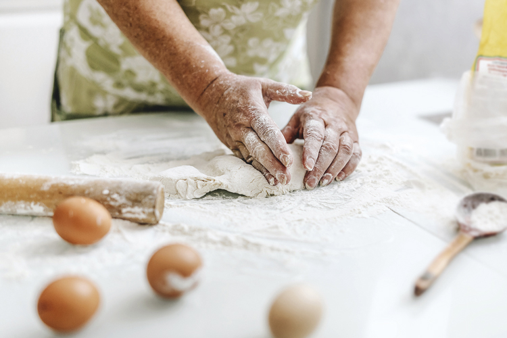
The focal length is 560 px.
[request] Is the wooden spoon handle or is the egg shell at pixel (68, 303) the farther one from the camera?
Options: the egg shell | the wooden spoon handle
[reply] the wooden spoon handle
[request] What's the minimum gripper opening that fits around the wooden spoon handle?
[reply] 1.3 cm
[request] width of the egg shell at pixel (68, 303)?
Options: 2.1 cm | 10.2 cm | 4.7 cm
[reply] 4.7 cm
